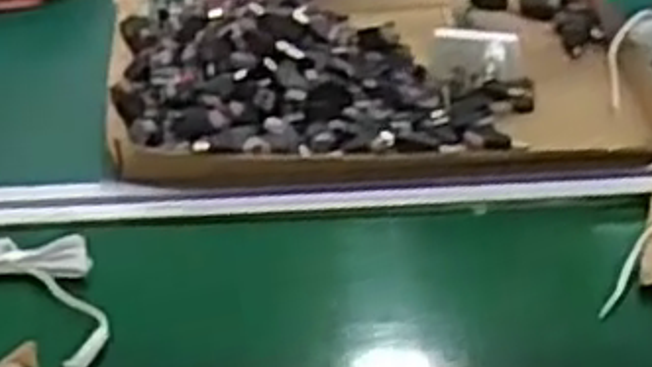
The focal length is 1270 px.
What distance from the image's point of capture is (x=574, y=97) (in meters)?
0.878

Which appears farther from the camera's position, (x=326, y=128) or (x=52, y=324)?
(x=326, y=128)

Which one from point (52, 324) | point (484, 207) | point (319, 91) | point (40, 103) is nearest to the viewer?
point (52, 324)

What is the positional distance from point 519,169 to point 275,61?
7.13 inches

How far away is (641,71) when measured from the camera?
881 mm

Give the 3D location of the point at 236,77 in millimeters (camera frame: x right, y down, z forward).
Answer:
(-58, -69, 832)

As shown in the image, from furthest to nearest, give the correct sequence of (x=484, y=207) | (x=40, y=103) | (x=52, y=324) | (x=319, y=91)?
(x=40, y=103), (x=319, y=91), (x=484, y=207), (x=52, y=324)

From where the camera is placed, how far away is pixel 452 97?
862mm

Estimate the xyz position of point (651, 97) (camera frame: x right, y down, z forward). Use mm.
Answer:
(220, -59, 862)

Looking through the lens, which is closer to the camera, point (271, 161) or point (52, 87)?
point (271, 161)

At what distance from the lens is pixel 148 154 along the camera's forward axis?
783mm

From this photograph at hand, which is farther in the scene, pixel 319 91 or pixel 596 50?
pixel 596 50

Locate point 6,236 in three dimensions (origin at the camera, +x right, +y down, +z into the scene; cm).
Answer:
(-17.9, 3.0, 71.5)

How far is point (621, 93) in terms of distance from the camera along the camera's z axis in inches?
34.42

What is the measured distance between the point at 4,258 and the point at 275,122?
0.199 meters

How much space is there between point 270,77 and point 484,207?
6.78 inches

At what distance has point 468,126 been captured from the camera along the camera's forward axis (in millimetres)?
819

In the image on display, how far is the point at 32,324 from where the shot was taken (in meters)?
0.673

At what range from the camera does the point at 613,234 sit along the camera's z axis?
0.748 metres

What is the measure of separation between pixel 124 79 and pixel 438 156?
8.80 inches

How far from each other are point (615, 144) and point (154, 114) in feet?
0.975

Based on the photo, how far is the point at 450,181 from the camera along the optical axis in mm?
786

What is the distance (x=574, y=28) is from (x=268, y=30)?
244mm
